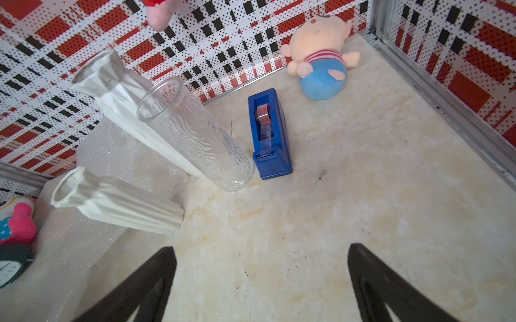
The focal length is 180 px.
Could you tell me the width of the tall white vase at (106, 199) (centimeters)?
That'd be about 6.2 cm.

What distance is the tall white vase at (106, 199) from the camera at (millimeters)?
Around 255 mm.

